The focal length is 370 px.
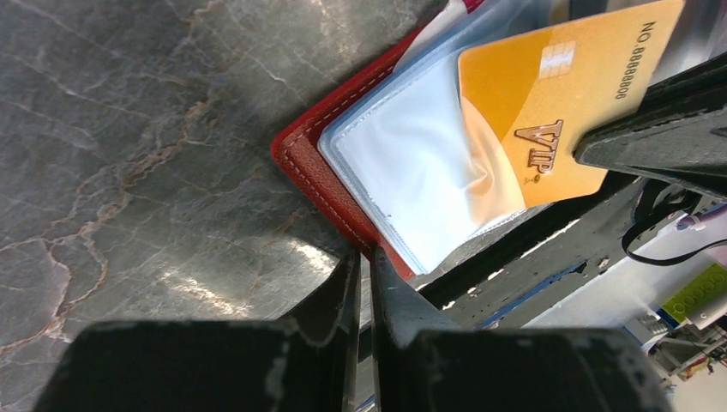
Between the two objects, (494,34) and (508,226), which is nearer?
(494,34)

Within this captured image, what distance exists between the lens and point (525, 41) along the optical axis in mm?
97

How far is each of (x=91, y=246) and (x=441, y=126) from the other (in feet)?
0.342

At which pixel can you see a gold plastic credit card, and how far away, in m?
(558, 95), 0.111 m

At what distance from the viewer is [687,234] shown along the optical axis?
1.118 ft

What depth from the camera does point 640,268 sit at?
0.360m

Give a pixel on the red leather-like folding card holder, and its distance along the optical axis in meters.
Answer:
(315, 172), 0.111 meters

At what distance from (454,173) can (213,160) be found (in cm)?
7.7

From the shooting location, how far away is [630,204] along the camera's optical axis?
243 mm

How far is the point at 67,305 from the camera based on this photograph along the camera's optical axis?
10.8 cm

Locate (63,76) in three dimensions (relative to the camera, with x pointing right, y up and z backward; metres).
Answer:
(-0.060, 0.026, -0.073)

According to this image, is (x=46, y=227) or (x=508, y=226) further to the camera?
(x=508, y=226)

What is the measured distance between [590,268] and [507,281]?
0.088 metres

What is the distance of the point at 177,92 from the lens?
83 millimetres

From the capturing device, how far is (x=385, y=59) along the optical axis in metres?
0.098

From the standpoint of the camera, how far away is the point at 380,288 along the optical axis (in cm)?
9.9

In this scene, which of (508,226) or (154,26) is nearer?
(154,26)

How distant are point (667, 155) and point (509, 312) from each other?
178mm

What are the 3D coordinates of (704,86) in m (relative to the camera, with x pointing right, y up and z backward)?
(0.095, 0.035, -0.105)
